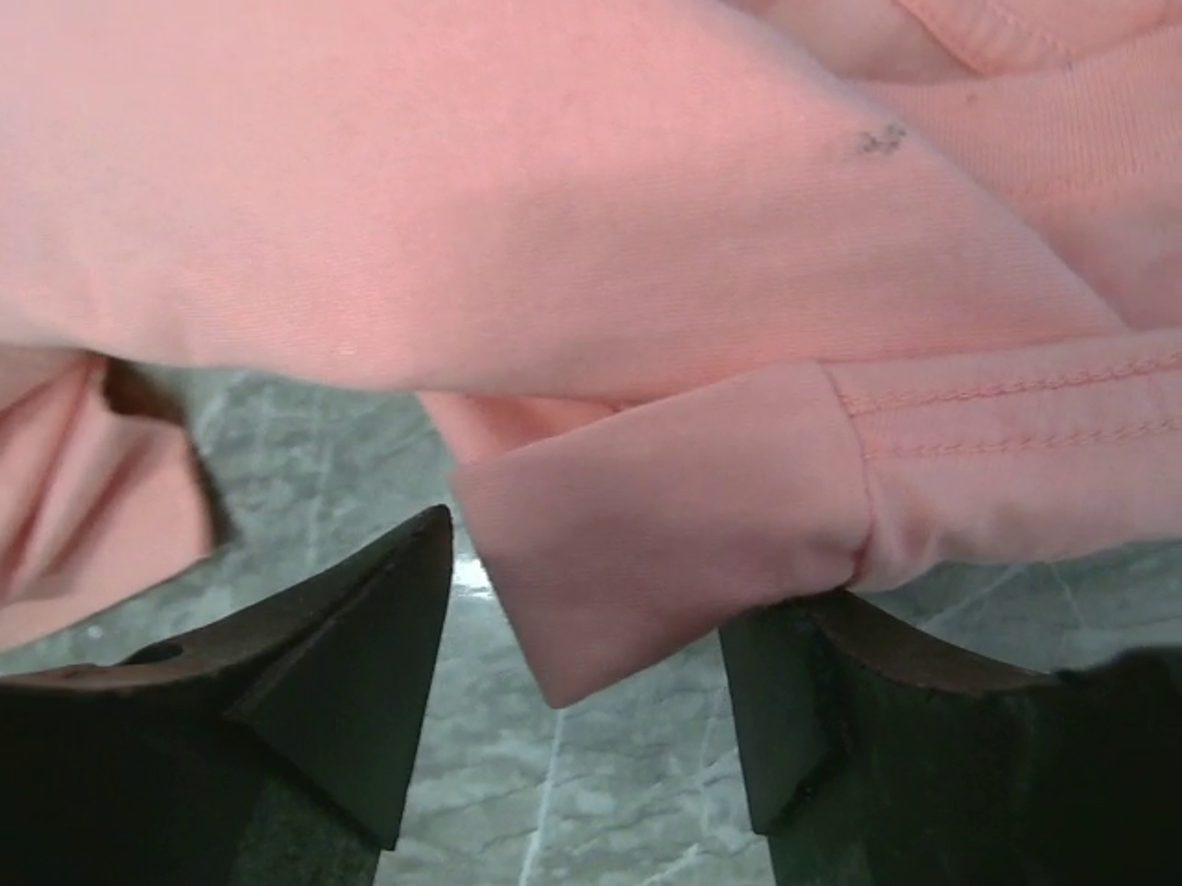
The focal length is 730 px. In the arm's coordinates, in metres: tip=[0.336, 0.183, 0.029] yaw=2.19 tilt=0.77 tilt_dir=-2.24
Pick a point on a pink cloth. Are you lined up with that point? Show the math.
Pink cloth: at (782, 299)
Where the gripper would land if it went straight down: (579, 529)
Gap right in the picture ≈ 0.041 m
Gap up in the picture ≈ 0.044 m
Picture right, in the arm's axes = (cos(yaw), sin(yaw)) = (cos(2.19), sin(2.19)) = (-0.580, 0.814)
Picture up, in the arm's axes = (-sin(yaw), cos(yaw)) = (-0.814, -0.580)
Move = gap right × picture right + gap up × picture up = 0.041 × (-0.580, 0.814) + 0.044 × (-0.814, -0.580) = (-0.060, 0.008) m
Goal = tip + move = (0.336, 0.183) + (-0.060, 0.008) = (0.276, 0.191) m
Length of the move = √((-0.060)² + 0.008²) = 0.061 m
Lined up (within 0.02 m)? 0.061 ≥ 0.02, so no
